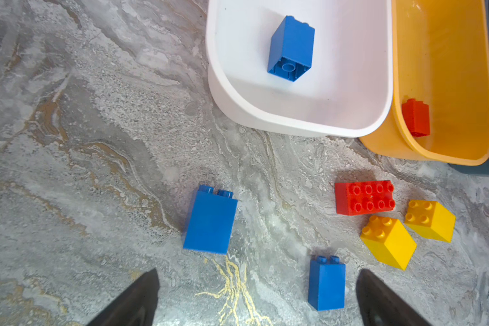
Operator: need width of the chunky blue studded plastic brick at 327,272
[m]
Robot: The chunky blue studded plastic brick at 327,272: about 0.035 m.
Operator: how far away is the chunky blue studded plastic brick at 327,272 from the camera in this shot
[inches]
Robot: It's roughly 8.2 in from the lens.
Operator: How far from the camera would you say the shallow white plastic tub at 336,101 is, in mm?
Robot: Its depth is about 241 mm.
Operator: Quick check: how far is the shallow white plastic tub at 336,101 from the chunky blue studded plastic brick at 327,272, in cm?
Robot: Roughly 16.5 cm in a straight line.
